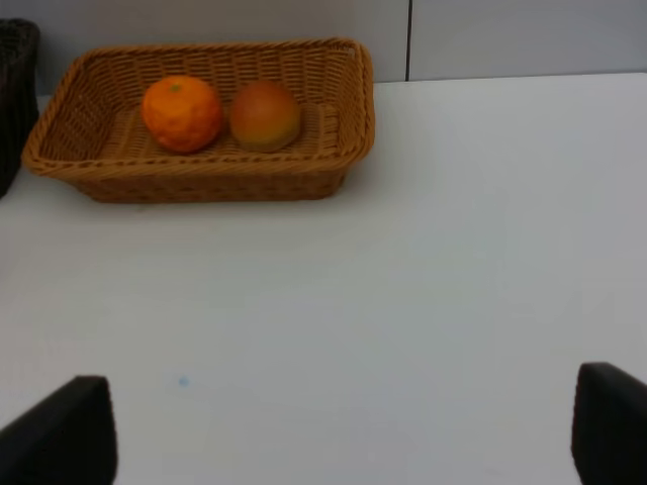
What distance separates the surface at (496, 213) from the surface at (605, 304)? Answer in a sentence.
The distance of the surface at (496, 213) from the surface at (605, 304) is about 0.119 meters.
Camera-to-surface at (215, 140) range? Answer in a sentence.
From the lens, the surface at (215, 140) is about 0.608 meters away.
what depth is the surface at (496, 213) at
Answer in a sentence.
From the viewpoint of this photo, the surface at (496, 213) is 0.535 meters away.
Estimate the camera's range to the surface at (377, 254). Answer in a sentence.
The image puts the surface at (377, 254) at a depth of 0.512 meters.
